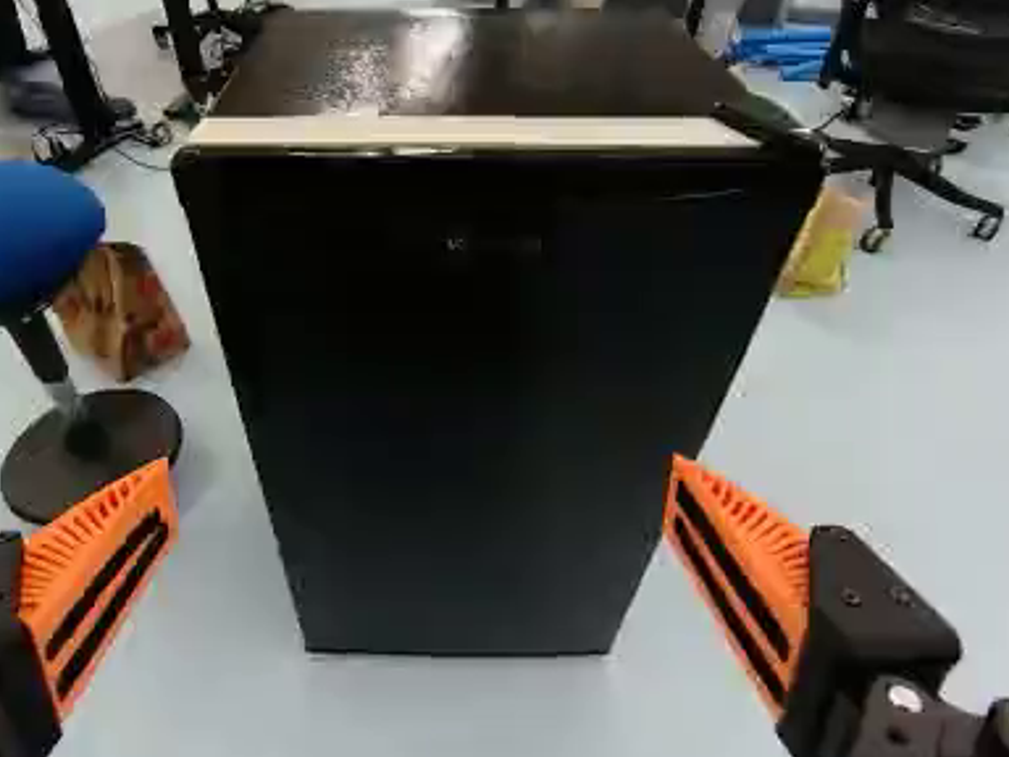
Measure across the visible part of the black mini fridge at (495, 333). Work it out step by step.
True size ≈ 44.7 cm
Edge pixels: (222, 333), (752, 333)
Apparent size = 752 − 222 = 530 px
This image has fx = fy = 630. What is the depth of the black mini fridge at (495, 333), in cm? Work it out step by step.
Distance from the camera = focal length × true size / apparent size = 630 × 44.7 / 530 = 53.1 cm
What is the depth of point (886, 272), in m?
1.675
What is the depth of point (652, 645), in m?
0.952
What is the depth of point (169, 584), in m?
1.029
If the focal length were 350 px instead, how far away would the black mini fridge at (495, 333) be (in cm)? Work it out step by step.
Distance from the camera = focal length × true size / apparent size = 350 × 44.7 / 530 = 29.5 cm
